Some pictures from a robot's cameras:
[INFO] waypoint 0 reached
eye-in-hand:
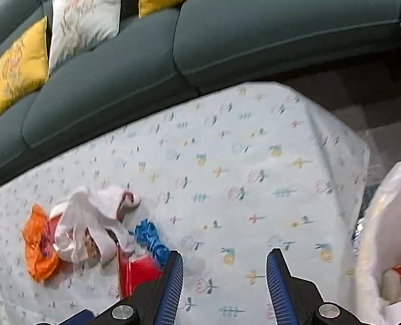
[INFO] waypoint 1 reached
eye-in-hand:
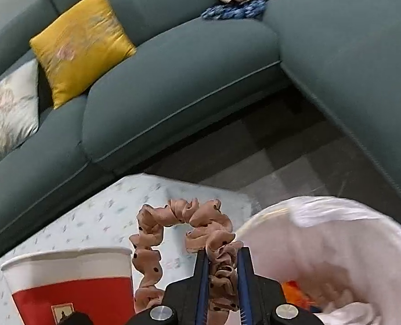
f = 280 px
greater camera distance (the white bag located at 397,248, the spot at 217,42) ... spot at 217,42
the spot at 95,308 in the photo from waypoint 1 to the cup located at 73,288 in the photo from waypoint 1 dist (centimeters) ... 2
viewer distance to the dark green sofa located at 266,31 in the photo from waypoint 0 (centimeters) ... 69
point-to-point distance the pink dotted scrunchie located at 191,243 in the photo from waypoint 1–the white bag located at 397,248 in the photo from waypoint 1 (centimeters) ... 24
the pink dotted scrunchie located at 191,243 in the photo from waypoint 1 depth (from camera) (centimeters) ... 12
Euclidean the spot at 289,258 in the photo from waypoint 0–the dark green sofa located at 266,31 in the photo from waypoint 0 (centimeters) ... 64
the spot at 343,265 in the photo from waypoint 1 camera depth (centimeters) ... 33
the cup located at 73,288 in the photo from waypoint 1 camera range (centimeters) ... 14
